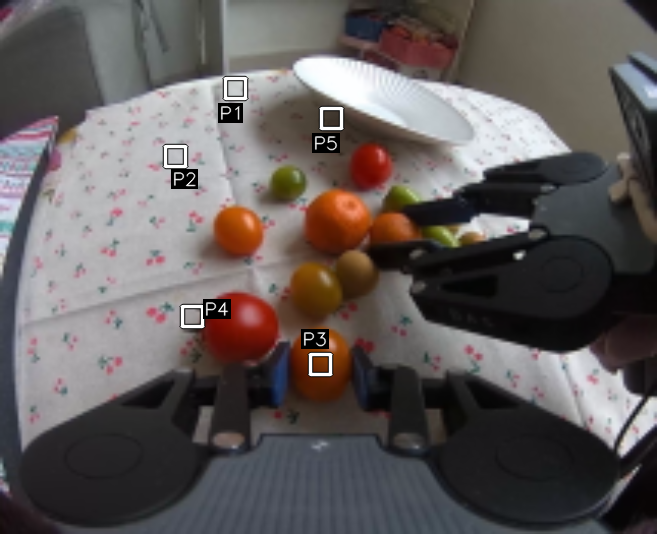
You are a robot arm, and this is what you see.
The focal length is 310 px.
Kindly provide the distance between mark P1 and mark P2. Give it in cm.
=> Taking depth into account, mark P1 and mark P2 are 15.0 centimetres apart.
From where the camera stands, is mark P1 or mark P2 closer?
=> Of mark P1 and mark P2, the camera is closer to mark P2.
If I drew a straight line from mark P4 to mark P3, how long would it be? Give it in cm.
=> The estimated distance from mark P3 to mark P4 is 8.8 centimetres.
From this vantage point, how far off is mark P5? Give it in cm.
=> The camera sees mark P5 at a depth of 30.4 centimetres.
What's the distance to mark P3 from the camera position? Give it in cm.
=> Mark P3 is at a depth of 13.2 centimetres.
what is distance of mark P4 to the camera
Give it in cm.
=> Mark P4 has a depth from the camera of 17.3 centimetres.
